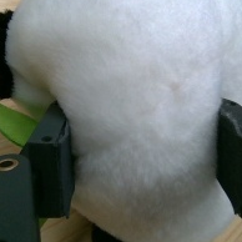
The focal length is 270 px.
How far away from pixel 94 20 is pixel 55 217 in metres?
0.062

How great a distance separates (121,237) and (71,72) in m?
0.070

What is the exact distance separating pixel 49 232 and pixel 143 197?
0.065 m

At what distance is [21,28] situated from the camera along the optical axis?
8.4 cm

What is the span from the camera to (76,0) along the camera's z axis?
0.088 m

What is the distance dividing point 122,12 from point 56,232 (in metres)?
0.111

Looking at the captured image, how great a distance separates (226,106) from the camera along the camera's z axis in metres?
0.090

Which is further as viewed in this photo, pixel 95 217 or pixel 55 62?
pixel 95 217

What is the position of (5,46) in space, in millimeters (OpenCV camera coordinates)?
(-45, -29, 104)

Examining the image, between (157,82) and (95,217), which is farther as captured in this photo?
(95,217)

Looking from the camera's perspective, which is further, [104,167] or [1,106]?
[1,106]

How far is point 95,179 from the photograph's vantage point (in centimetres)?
9.6

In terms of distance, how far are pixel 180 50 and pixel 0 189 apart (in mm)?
66

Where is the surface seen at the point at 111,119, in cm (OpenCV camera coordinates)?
(-0.3, -0.1, 9.2)

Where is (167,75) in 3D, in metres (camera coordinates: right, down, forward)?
(0.015, -0.015, 0.089)

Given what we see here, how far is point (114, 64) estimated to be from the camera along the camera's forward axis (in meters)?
0.087

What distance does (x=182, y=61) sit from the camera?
3.49 inches

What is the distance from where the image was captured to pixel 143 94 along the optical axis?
0.295 ft

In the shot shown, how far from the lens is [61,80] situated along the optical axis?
0.081 metres

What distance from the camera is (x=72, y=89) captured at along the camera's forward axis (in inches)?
3.18

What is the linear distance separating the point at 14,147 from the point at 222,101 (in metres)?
0.116
